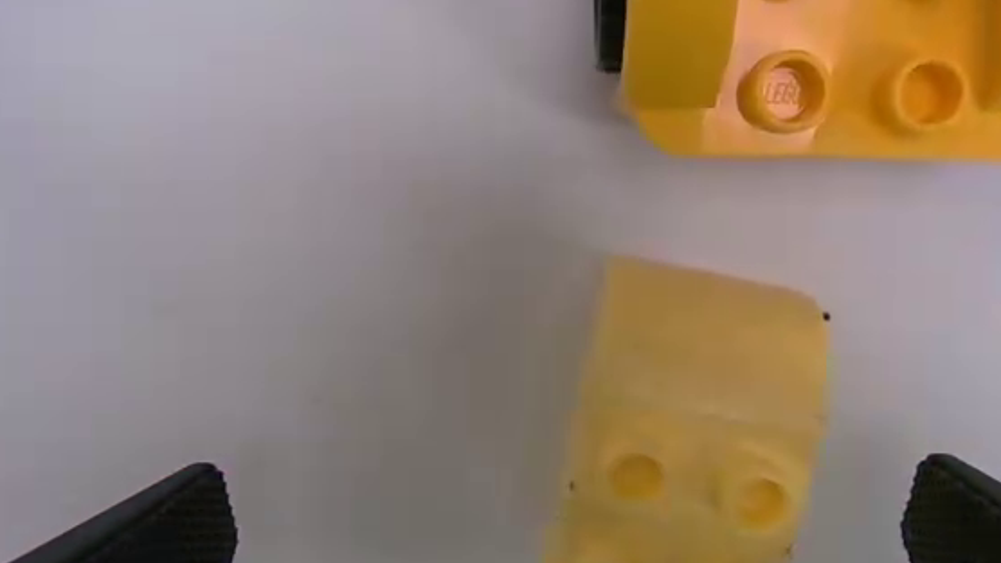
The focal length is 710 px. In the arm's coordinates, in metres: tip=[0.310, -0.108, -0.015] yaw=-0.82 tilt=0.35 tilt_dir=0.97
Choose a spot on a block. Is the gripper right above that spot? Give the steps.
Block: pixel (699, 421)
Where the gripper would land: (571, 499)
Gap right in the picture ≈ 0.017 m
Gap up in the picture ≈ 0.013 m
Picture right, in the arm's axes = (cos(yaw), sin(yaw)) = (cos(-0.82), sin(-0.82)) = (0.682, -0.731)
Picture up, in the arm's axes = (-sin(yaw), cos(yaw)) = (0.731, 0.682)
Move = gap right × picture right + gap up × picture up = 0.017 × (0.682, -0.731) + 0.013 × (0.731, 0.682) = (0.021, -0.004) m
Goal = tip + move = (0.310, -0.108) + (0.021, -0.004) = (0.331, -0.112) m
Distance to move = √(0.021² + (-0.004)²) = 0.021 m
Lined up (within 0.02 m)? 0.021 ≥ 0.02, so no
